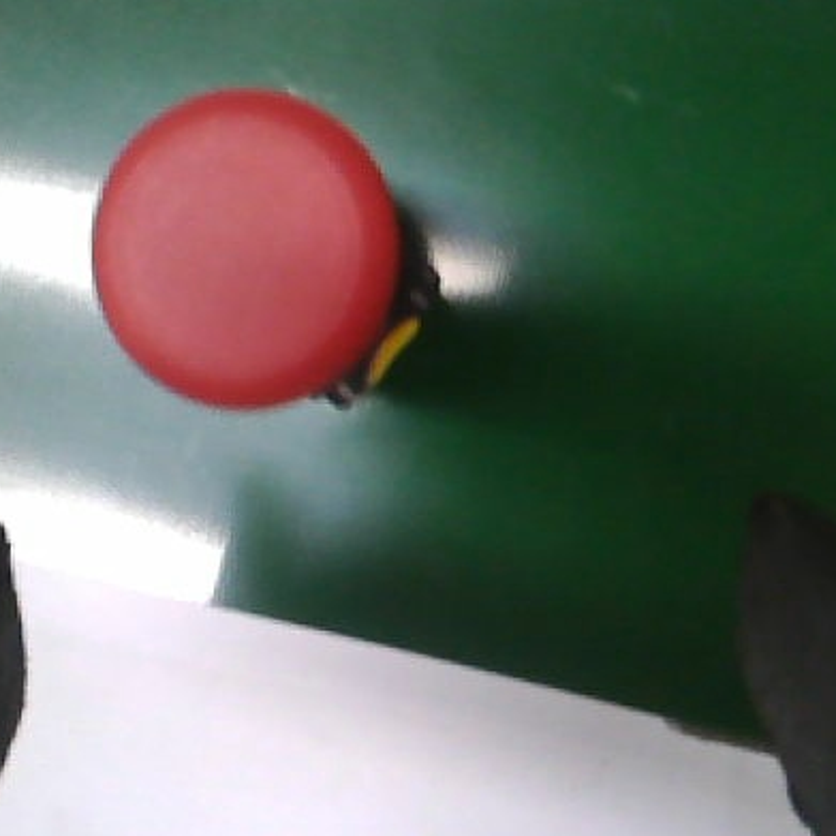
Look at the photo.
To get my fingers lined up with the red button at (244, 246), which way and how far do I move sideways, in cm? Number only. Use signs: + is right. -1.6
